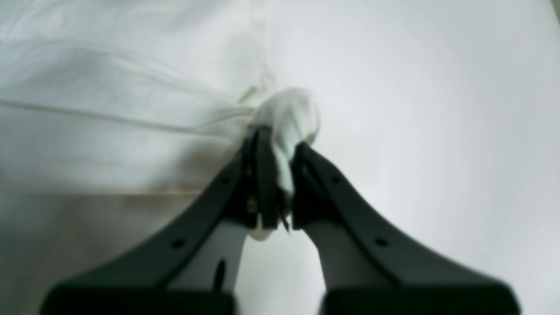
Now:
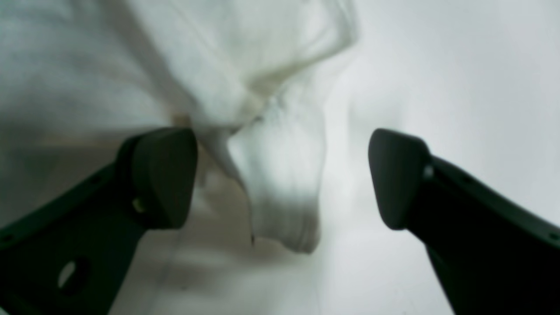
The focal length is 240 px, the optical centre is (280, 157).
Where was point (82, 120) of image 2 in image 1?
[48, 249]
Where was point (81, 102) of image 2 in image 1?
[48, 233]
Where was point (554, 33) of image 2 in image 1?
[443, 147]
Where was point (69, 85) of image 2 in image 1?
[40, 219]
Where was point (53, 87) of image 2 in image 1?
[25, 222]
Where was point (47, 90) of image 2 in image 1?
[20, 225]
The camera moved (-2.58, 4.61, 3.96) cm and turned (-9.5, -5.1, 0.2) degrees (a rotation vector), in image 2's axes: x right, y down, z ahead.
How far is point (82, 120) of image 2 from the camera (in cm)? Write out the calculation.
Same point in image 1: (48, 249)
Lens distortion: small
With the camera's turn undone = (48, 249) rotated by (9.5, 5.1, -0.2) degrees = (95, 201)
Shift in y = 201 − 120 = 81 px
Pixels from centre = 201 − 157 = 44 px
Depth = (focal length × move down − pixels from centre × move ahead) ÷ shift = (240 × 4.61 − 44 × 3.96) ÷ 81 = (1106.4 − 174.24) ÷ 81 = 932.16 ÷ 81 = 11.5 cm
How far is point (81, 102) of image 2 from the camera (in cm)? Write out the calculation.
Same point in image 1: (48, 233)
Lens distortion: small
With the camera's turn undone = (48, 233) rotated by (9.5, 5.1, -0.2) degrees = (93, 188)
Shift in y = 188 − 102 = 86 px
Pixels from centre = 188 − 157 = 31 px
Depth = (focal length × move down − pixels from centre × move ahead) ÷ shift = (240 × 4.61 − 31 × 3.96) ÷ 86 = (1106.4 − 122.76) ÷ 86 = 983.64 ÷ 86 = 11.4 cm
